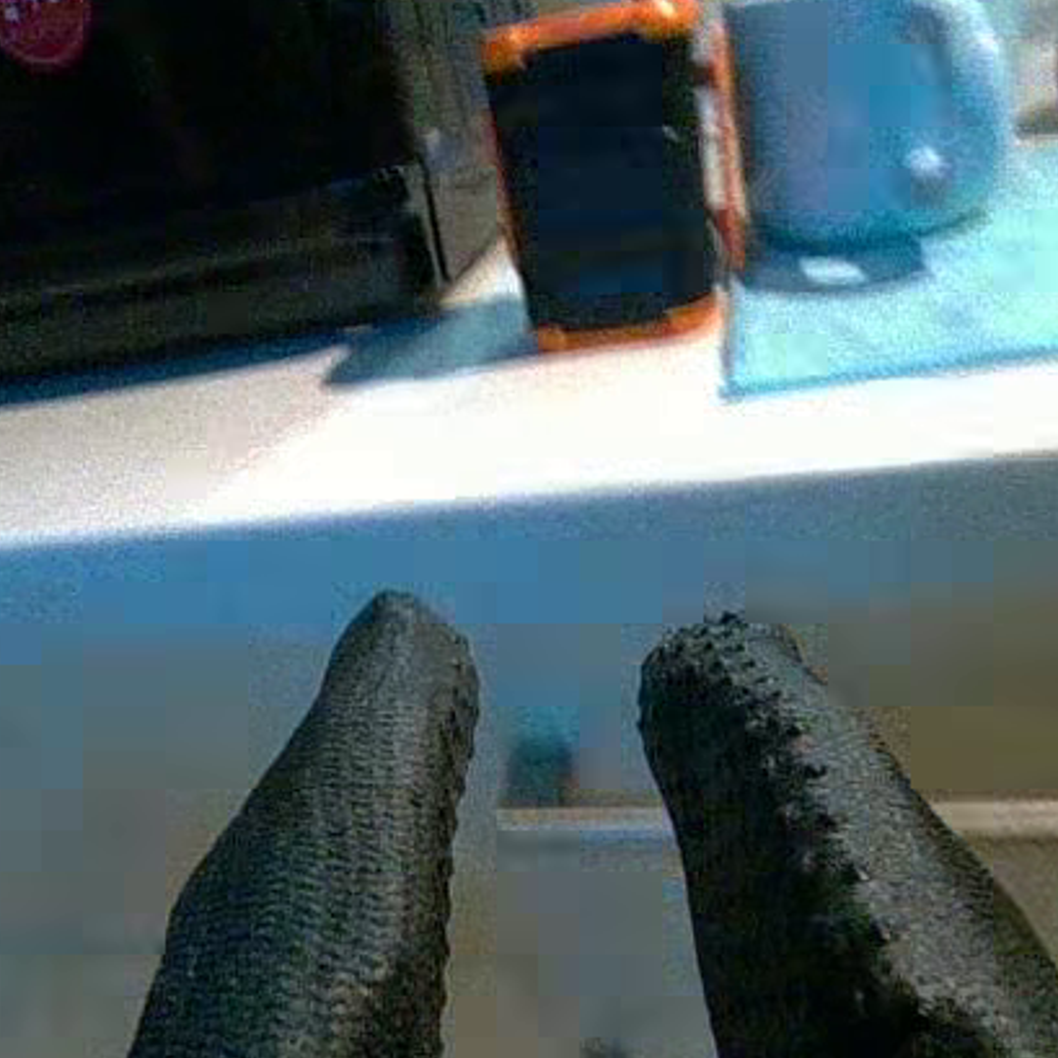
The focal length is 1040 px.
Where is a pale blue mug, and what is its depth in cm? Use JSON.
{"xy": [873, 65], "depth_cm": 28.2}
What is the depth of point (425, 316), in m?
0.359
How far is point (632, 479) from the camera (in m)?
0.218
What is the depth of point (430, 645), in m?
0.090
